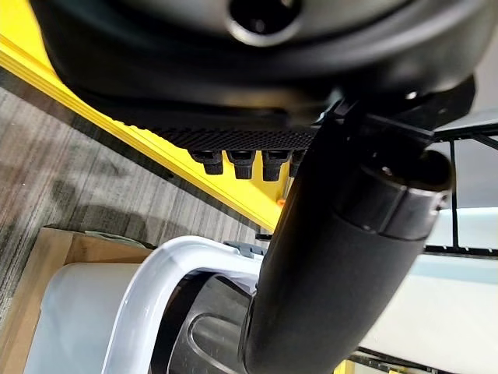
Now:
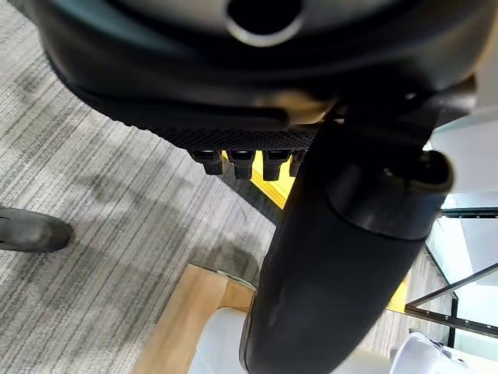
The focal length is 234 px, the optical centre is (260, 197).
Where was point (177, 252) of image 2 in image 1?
[22, 215]
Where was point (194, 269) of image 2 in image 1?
[47, 231]
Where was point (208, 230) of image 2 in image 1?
[63, 187]
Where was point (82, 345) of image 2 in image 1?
out of view
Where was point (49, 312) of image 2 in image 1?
out of view
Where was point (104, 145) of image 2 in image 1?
out of view
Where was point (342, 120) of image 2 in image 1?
on the gripper
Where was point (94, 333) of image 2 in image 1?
out of view
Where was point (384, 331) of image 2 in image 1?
hidden
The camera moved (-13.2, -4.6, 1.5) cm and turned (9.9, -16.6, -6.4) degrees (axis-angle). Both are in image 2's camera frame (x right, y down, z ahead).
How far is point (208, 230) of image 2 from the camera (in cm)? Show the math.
In image 1: (63, 187)
Lens distortion: small
Without the rotation = (63, 187) rotated by (-9.9, 16.6, 6.4) degrees = (158, 211)
Parallax in x = 158 - 208 = -50 px
Pixels from centre = 158 - 260 = -102 px
Depth = (focal length · move right - pixels from centre · move ahead) / parallax = (234 · (-13.2) - (-102) · 1.5) / (-50) = (-3088.8 - (-153)) / (-50) = -2935.8 / (-50) = 58.7 cm
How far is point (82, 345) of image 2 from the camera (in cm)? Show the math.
In image 1: out of view, so can't triangulate
Estimated depth ≈ 41.8 cm
